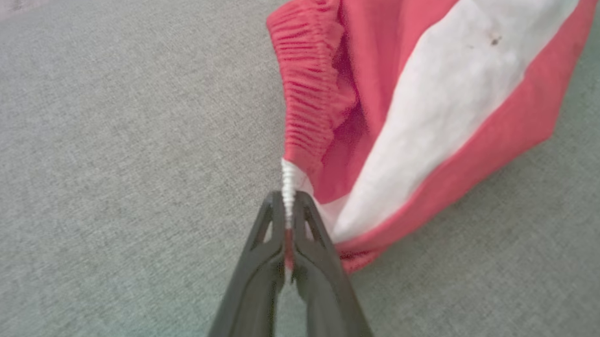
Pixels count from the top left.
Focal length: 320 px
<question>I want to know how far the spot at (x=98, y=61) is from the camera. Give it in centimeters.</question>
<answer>About 18.6 centimeters.</answer>
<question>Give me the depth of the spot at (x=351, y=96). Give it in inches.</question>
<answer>About 4.7 inches.</answer>
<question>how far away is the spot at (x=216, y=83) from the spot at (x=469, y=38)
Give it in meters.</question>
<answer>About 0.119 meters.</answer>
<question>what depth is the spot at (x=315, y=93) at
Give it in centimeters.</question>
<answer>About 11.0 centimeters.</answer>
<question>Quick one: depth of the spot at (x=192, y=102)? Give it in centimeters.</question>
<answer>About 16.3 centimeters.</answer>
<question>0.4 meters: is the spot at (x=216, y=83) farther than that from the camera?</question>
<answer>No.</answer>
